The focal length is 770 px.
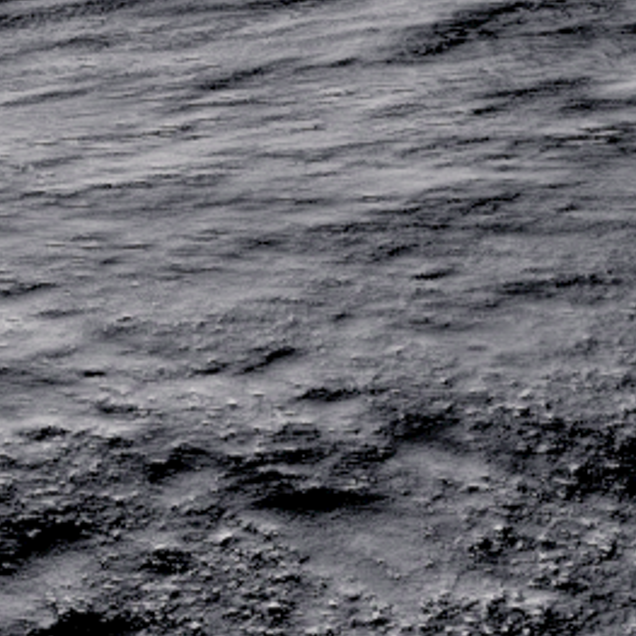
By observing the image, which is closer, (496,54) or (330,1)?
(496,54)

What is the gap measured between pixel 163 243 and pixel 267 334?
400cm

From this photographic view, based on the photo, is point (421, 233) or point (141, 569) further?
point (421, 233)

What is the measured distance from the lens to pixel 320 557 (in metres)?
6.55

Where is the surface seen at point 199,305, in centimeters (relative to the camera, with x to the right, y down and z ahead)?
(-174, -18, 1090)

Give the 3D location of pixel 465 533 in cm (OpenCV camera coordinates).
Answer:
(120, 185, 704)

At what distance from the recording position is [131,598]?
19.3 feet

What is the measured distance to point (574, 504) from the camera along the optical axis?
7582 millimetres

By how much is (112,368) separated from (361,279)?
442 centimetres

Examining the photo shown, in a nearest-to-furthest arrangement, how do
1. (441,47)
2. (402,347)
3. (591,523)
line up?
(591,523) < (402,347) < (441,47)

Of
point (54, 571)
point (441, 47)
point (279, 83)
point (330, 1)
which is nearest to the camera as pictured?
point (54, 571)

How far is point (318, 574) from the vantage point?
636cm

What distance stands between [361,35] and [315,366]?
3118 cm

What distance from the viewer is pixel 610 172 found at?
16.9 meters

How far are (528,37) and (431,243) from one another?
23494 millimetres

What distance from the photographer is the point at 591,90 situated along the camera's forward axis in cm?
2425

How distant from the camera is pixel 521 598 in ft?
21.0

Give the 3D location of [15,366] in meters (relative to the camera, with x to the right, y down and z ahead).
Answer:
(-3.69, 0.59, 8.92)

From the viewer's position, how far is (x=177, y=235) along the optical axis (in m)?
13.7

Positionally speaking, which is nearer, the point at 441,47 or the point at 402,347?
the point at 402,347

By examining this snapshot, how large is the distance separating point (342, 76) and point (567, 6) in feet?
56.3

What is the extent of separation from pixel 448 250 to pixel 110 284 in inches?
217

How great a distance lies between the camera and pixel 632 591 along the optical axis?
661 cm
